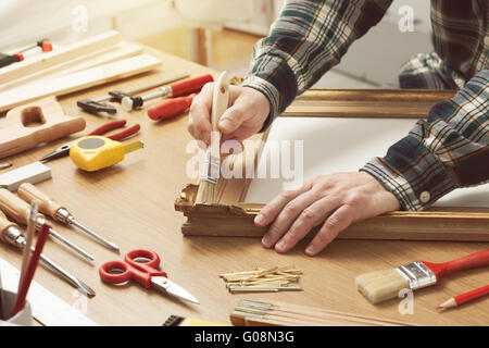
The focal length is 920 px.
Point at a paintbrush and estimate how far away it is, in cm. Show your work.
Position in the image: (215, 143)
Endpoints: (204, 202), (224, 72)
Span in pixels = √((224 − 204)² + (202 − 72)²) = 132 px
True span ≈ 18.7 cm
Depth = focal length × true span ÷ span in pixels = 920 × 18.7 ÷ 132 = 130.3 cm
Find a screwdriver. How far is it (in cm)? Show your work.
Position in the image: (58, 211)
Endpoints: (20, 186), (118, 251)
Span in pixels = √((118 − 20)² + (251 − 186)²) = 118 px
True span ≈ 16.3 cm
Depth = focal length × true span ÷ span in pixels = 920 × 16.3 ÷ 118 = 127.1 cm
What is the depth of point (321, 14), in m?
1.506
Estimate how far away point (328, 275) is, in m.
1.165
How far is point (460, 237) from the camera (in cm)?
122.1
